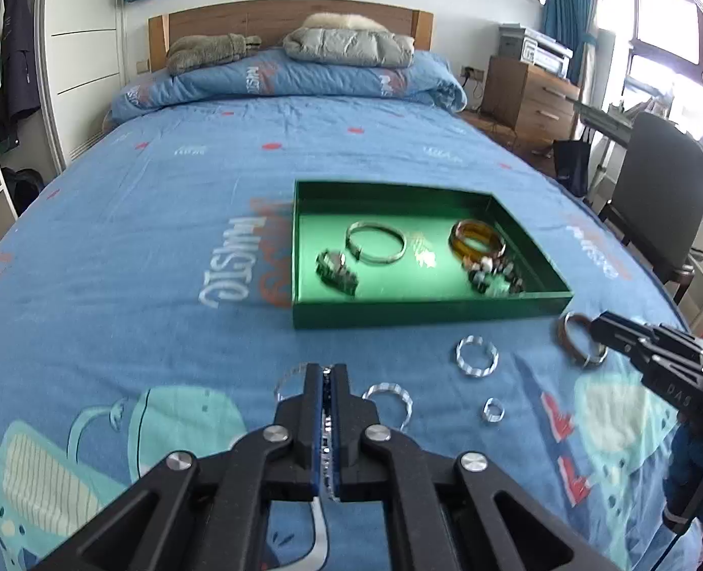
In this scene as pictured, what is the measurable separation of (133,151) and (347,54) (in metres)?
0.898

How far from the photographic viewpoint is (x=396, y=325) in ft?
0.874

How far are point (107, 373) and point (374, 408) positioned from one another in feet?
0.798

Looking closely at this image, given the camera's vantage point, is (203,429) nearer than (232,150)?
Yes

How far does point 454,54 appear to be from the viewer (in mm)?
1438

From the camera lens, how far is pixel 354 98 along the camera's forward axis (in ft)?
3.596

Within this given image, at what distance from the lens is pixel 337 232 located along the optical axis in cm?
36.2

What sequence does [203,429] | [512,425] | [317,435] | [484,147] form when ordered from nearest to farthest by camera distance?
[317,435], [203,429], [512,425], [484,147]

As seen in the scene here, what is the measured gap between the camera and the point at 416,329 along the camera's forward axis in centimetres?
26.9

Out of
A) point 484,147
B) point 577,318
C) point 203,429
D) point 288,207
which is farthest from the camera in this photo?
point 484,147

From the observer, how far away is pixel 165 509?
4.4cm

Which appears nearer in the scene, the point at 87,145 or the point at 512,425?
the point at 512,425

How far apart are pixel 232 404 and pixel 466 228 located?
33.9 cm

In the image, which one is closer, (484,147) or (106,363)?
(106,363)

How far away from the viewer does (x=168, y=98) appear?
3.034ft

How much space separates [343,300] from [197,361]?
0.421 feet

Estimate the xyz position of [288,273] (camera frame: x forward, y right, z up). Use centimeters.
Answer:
(30.4, -6.2, 1.2)

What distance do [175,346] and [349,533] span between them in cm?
20.0

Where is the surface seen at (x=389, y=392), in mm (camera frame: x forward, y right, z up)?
(226, 30, -81)

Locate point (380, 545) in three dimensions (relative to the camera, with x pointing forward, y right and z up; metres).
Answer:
(0.149, 0.023, -0.167)

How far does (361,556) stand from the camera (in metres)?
0.143

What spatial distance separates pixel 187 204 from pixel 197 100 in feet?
3.194

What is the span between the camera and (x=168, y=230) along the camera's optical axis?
343 millimetres
